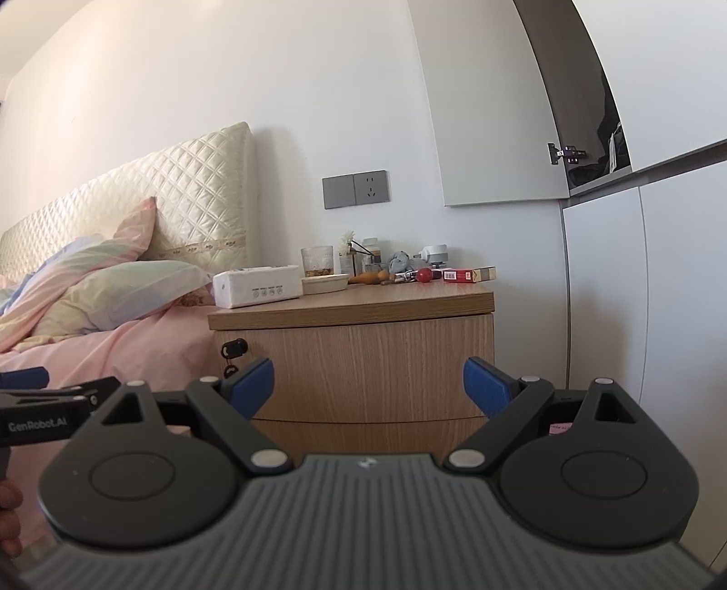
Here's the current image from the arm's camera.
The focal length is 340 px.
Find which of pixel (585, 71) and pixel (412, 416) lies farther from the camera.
pixel (585, 71)
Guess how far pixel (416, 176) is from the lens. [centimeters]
approximately 83.9 cm
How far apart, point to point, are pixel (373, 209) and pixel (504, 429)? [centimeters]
approximately 82.6 cm
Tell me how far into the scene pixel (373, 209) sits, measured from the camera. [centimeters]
approximately 86.1 cm
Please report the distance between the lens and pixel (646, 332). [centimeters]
approximately 45.0 cm
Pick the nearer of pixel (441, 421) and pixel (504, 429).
pixel (504, 429)
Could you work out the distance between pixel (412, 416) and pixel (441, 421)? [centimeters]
approximately 4.0 cm
